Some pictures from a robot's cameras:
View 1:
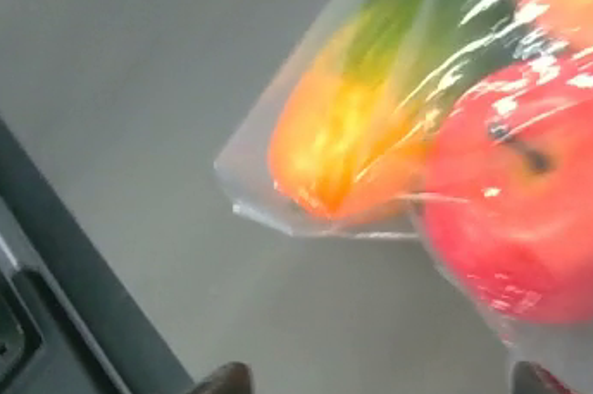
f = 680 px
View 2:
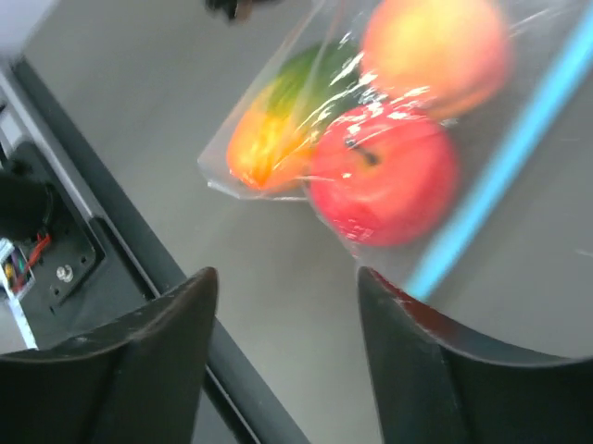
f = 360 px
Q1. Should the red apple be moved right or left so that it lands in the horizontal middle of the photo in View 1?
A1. left

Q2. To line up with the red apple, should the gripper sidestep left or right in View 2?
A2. right

